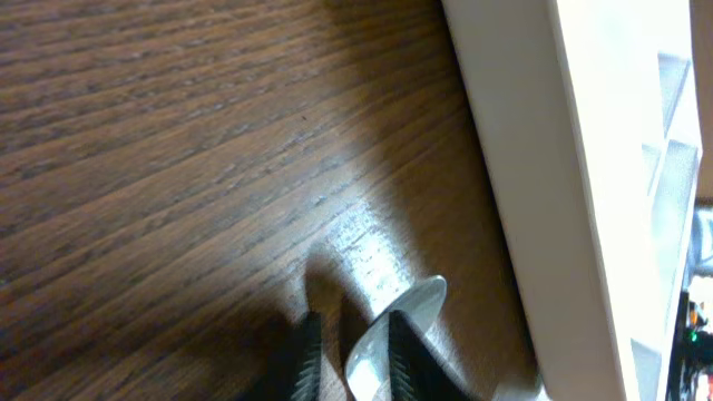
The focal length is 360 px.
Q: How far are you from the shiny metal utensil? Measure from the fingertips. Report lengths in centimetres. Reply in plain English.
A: 2.5 cm.
